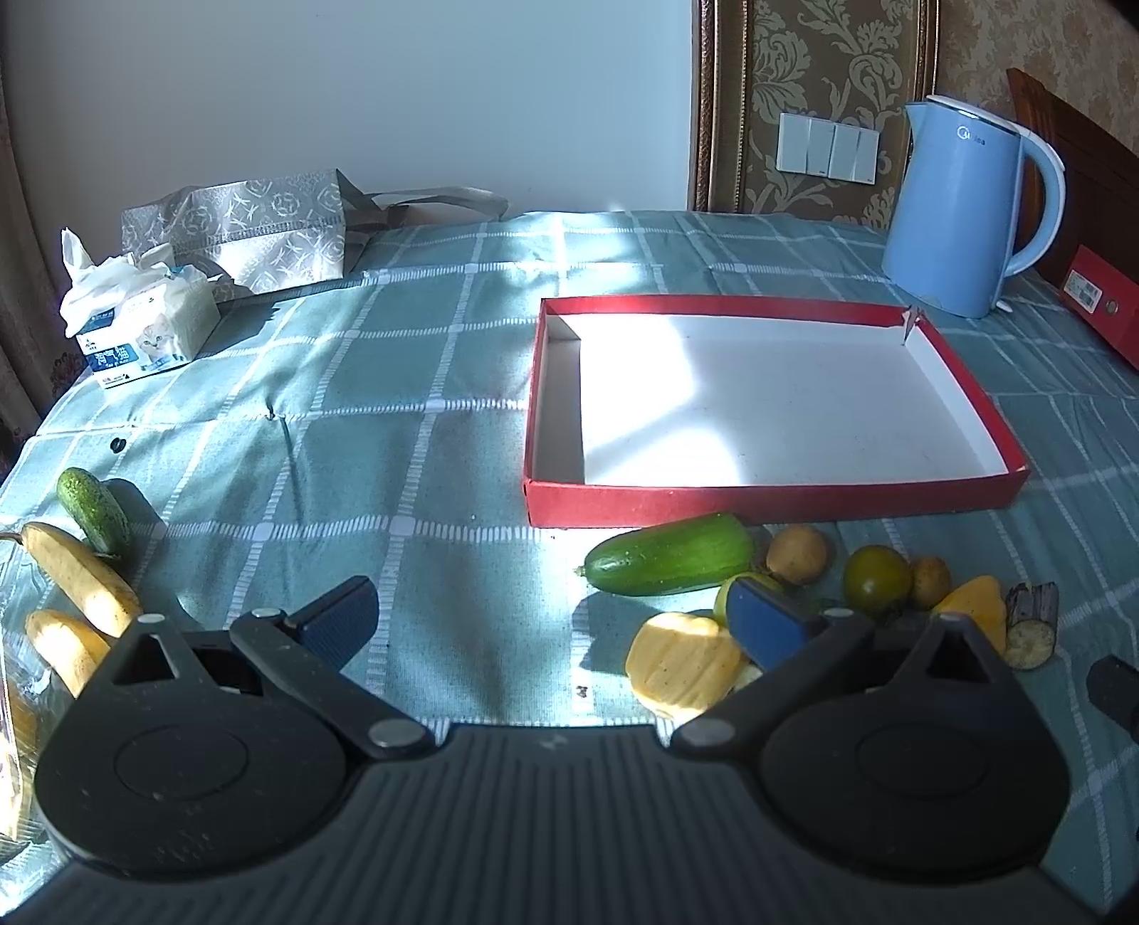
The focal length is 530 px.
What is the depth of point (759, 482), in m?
0.282
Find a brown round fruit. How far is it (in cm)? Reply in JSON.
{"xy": [875, 576], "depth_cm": 20.5}
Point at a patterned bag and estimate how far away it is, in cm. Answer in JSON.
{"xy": [298, 229], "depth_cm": 47.2}
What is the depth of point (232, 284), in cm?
46.7
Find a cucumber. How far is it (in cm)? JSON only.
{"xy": [694, 553], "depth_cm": 21.9}
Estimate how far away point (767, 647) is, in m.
0.105
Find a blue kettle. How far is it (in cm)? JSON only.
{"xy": [951, 255], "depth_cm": 41.4}
